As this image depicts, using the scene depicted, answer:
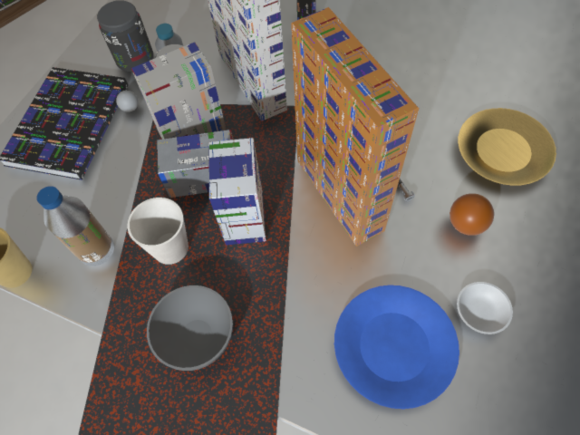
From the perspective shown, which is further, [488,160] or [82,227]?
[488,160]

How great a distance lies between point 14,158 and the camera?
0.91 m

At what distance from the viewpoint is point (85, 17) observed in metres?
2.05

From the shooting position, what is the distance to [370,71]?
592mm

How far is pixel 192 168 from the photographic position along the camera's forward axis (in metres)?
0.81

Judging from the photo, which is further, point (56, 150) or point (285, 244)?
point (56, 150)

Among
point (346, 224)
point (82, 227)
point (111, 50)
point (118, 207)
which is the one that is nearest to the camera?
point (82, 227)

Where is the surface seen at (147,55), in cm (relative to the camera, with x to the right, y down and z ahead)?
(-28.3, -32.1, 100.7)

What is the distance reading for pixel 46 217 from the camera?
0.71 m

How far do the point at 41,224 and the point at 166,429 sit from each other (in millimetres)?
412

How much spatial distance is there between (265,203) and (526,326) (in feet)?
1.47

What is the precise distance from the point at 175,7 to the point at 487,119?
696 millimetres

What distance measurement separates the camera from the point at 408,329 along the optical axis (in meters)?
0.75

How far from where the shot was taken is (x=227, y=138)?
2.748ft

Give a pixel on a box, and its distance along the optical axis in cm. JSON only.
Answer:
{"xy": [187, 162], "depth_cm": 81.7}

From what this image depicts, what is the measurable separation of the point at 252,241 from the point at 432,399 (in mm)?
357

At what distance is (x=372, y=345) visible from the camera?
74.3cm

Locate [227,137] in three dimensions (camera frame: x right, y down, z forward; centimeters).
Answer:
(-10.4, -13.3, 83.8)
